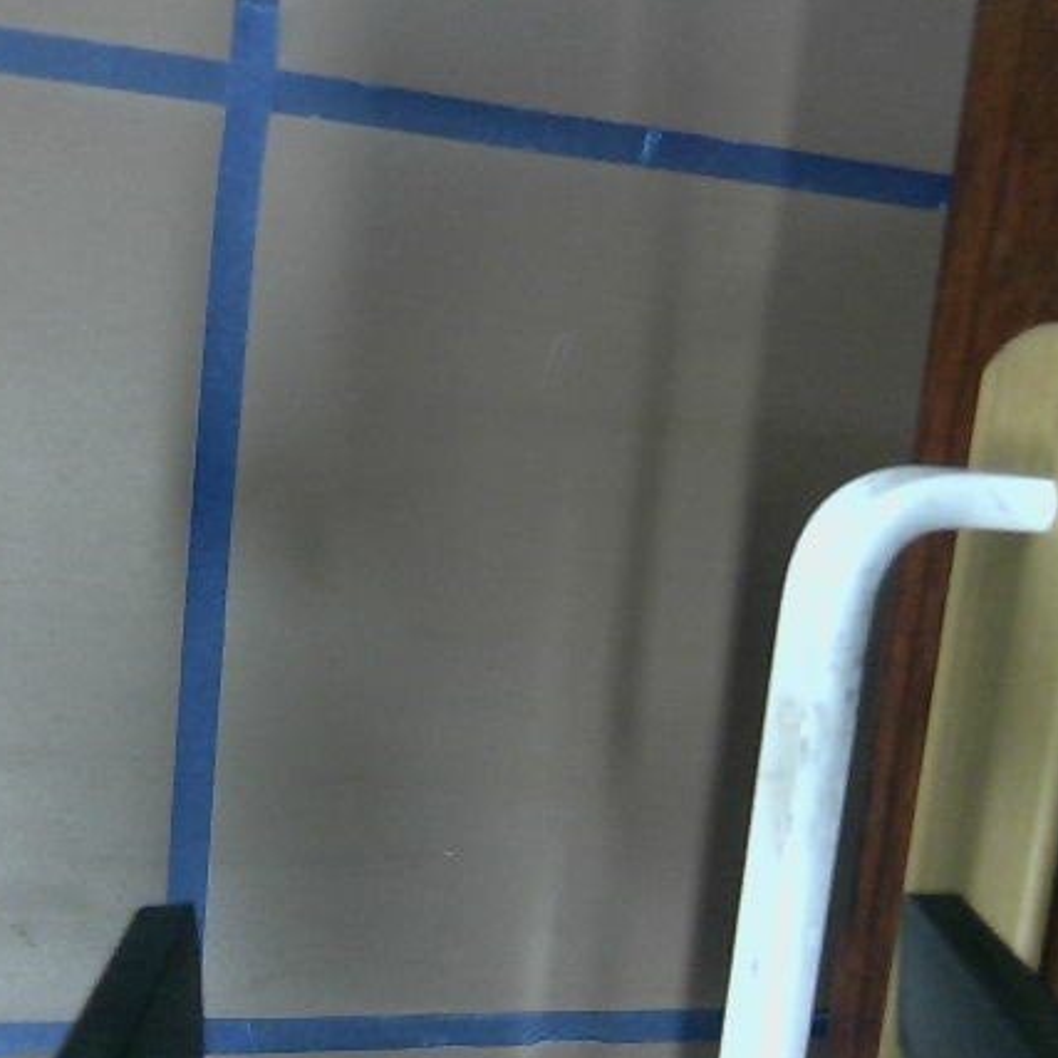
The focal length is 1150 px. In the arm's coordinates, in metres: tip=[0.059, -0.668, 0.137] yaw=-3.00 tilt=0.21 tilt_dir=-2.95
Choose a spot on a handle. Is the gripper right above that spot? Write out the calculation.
Handle: at (816, 781)
Where the gripper would land: (388, 683)
Offset right in the picture ~ 0.035 m
Offset up in the picture ~ 0.021 m (measured parallel to the ground, though from here the point appears below the landing spot)
Picture right, in the arm's axes = (cos(yaw), sin(yaw)) = (cos(-3.00), sin(-3.00)) = (-0.990, -0.141)
Picture up, in the arm's axes = (-sin(yaw), cos(yaw)) = (0.141, -0.990)
Move = offset right * picture right + offset up * picture up = 0.035 * (-0.990, -0.141) + 0.021 * (0.141, -0.990) = (-0.032, -0.026) m
New position = tip + move = (0.059, -0.668) + (-0.032, -0.026) = (0.027, -0.694) m
Length of the move = sqrt((-0.032)**2 + (-0.026)**2) = 0.041 m
Lined up (within 0.02 m)? 0.041 >= 0.02, so no
